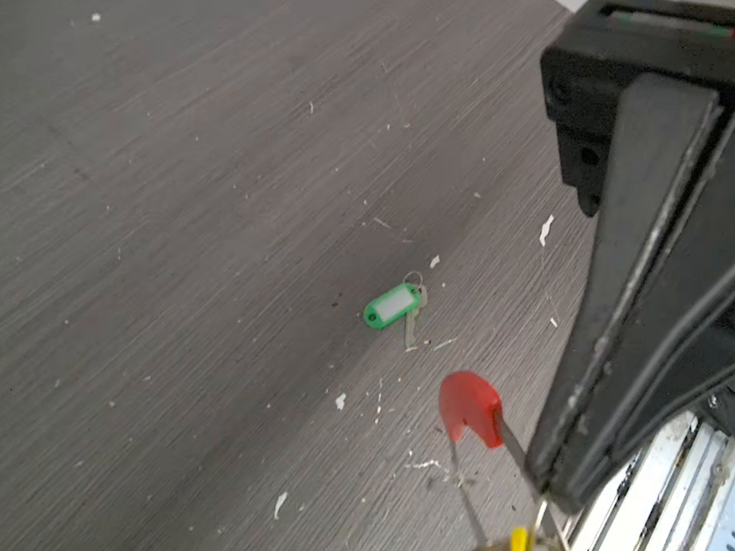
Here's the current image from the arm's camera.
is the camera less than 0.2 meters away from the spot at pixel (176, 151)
no

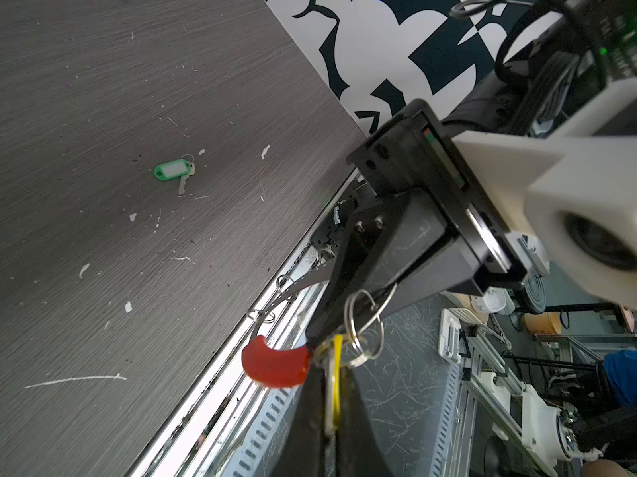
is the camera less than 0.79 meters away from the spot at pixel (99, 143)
yes

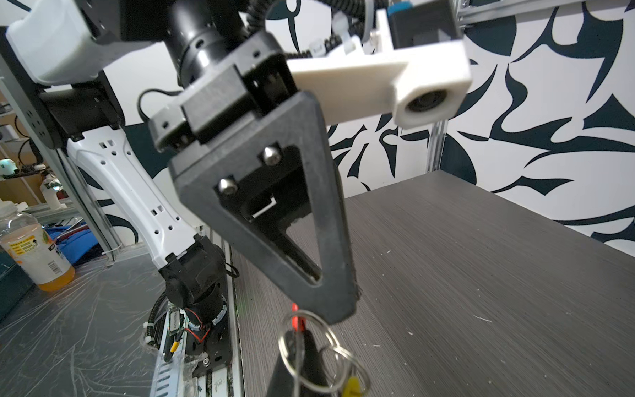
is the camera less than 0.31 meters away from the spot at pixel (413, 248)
no

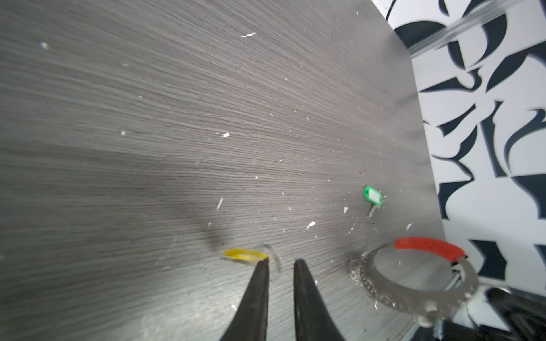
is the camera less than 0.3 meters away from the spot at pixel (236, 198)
yes

